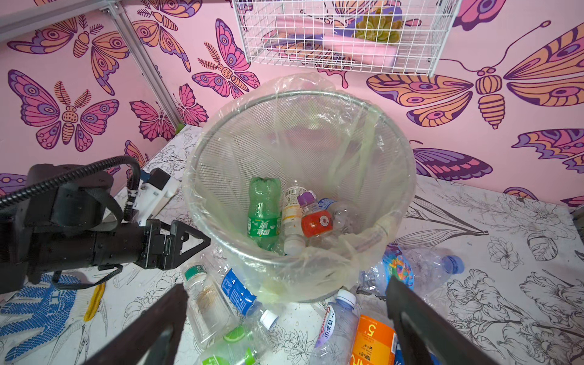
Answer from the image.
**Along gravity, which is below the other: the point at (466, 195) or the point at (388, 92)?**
point at (466, 195)

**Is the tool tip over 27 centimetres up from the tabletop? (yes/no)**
yes

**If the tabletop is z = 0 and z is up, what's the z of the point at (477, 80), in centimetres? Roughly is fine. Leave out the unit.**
23

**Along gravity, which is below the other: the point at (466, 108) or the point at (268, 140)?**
point at (466, 108)

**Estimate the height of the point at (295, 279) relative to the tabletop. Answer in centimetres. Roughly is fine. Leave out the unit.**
28

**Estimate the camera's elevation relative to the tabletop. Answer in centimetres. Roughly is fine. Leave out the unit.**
45

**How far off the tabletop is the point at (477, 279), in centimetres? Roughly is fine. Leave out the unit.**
0

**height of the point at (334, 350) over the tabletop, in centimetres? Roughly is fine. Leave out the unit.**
4

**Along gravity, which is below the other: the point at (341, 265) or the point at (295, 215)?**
point at (295, 215)

